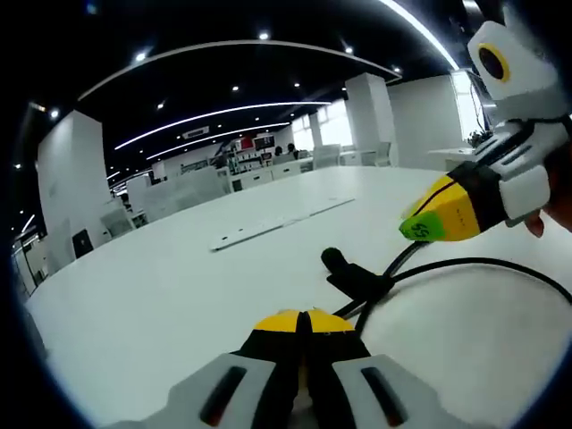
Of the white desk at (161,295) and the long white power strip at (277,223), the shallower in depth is the white desk.
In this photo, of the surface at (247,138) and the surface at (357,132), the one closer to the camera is the surface at (357,132).
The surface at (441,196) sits 80 mm from the camera.
